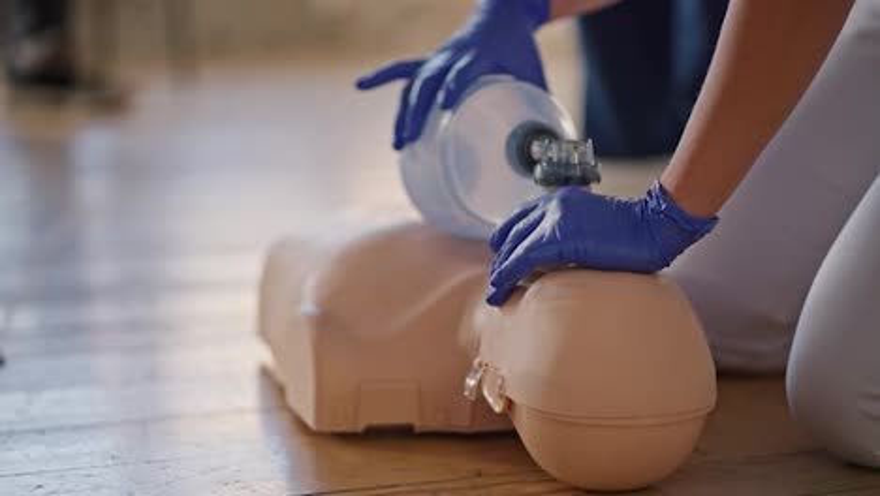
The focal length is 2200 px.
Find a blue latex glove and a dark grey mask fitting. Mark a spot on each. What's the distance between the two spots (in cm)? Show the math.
Blue latex glove: pixel (591, 235), depth ≈ 158.6 cm
Dark grey mask fitting: pixel (551, 156), depth ≈ 168.4 cm
Gap across the image ≈ 6.5 cm
Depth gap = 168.4 - 158.6 = 9.8 cm
Straight-line distance = √(gap across the image² + depth gap²) = √(6.5² + 9.8²) = 11.8 cm
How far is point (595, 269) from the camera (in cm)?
160.2
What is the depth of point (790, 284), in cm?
188.2
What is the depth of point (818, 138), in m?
1.857
